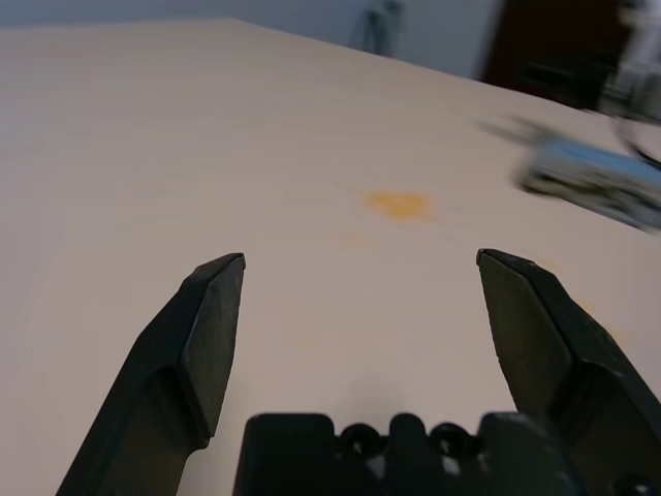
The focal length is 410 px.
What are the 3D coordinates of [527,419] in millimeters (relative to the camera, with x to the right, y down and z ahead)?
(30, 26, 61)

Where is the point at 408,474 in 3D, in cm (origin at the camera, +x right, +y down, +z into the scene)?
(1.0, 3.0, 5.4)

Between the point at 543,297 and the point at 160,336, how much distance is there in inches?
3.28

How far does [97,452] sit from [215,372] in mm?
35

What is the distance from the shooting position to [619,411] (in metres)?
0.069

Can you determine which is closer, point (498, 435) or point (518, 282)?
point (498, 435)

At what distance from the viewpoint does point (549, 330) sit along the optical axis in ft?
0.280

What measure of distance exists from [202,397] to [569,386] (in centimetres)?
7.4

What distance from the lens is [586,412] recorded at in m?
0.077

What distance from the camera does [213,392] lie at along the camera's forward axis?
0.307 feet

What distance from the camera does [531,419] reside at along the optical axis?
2.39 inches

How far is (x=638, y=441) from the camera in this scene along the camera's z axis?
0.214ft

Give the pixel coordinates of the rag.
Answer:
(594, 180)

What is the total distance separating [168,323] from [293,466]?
0.146ft

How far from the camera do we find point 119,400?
70 millimetres

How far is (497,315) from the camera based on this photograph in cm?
11.2

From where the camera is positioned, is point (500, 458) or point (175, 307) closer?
point (500, 458)
